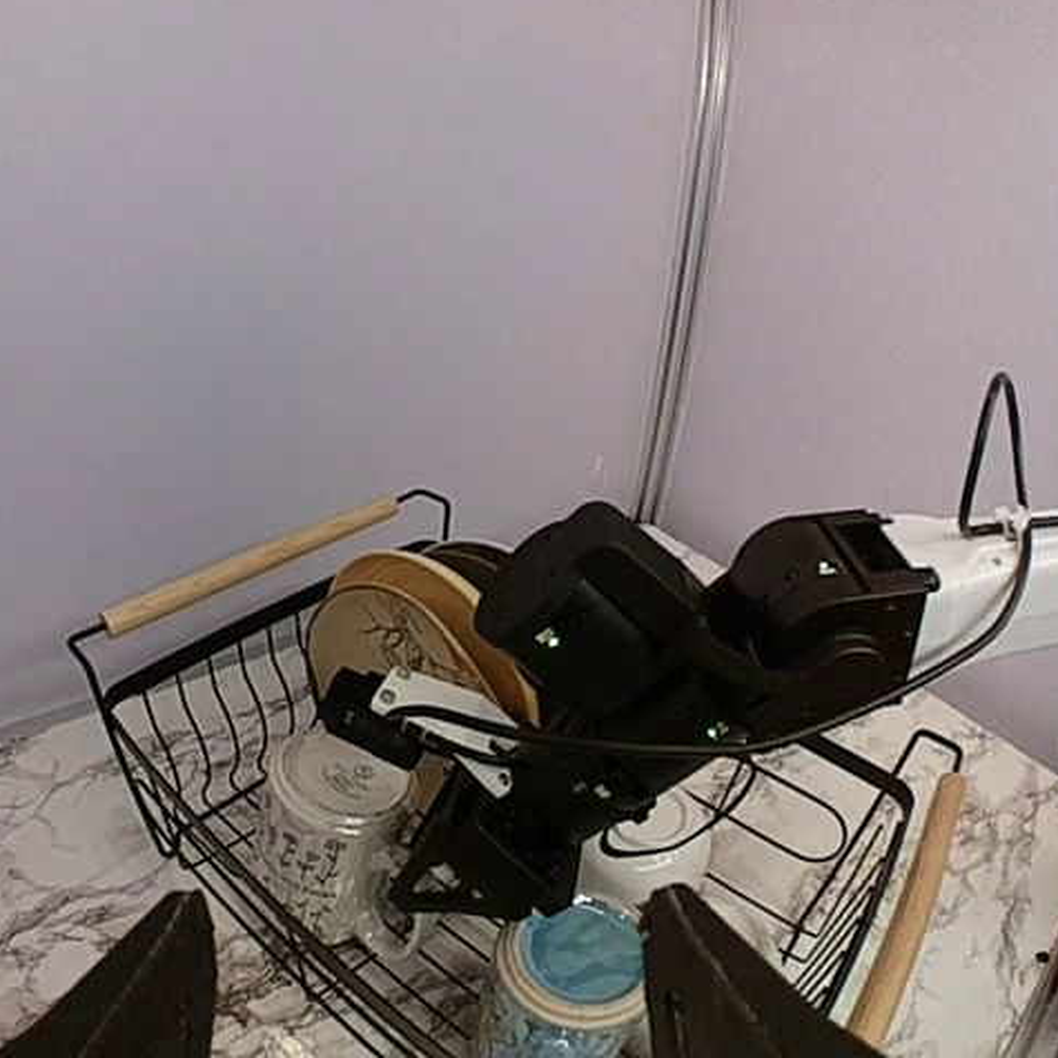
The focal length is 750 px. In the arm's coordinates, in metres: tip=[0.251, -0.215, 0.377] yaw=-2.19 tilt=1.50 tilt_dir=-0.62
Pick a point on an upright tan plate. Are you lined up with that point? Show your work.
Upright tan plate: pixel (384, 622)
Spot straight below the gripper: below the image
Error right in the image ≈ -0.015 m
Error up in the image ≈ 0.358 m
Image right, in the arm's axes = (cos(yaw), sin(yaw)) = (cos(-2.19), sin(-2.19)) = (-0.580, -0.814)
Image up, in the arm's axes = (-sin(yaw), cos(yaw)) = (0.814, -0.580)
Move = error right × image right + error up × image up = -0.015 × (-0.580, -0.814) + 0.358 × (0.814, -0.580) = (0.300, -0.195) m
Goal = tip + move = (0.251, -0.215) + (0.300, -0.195) = (0.551, -0.410) m
Length of the move = √(0.300² + (-0.195)²) = 0.358 m
Lined up (within 0.02 m)? 0.358 ≥ 0.02, so no
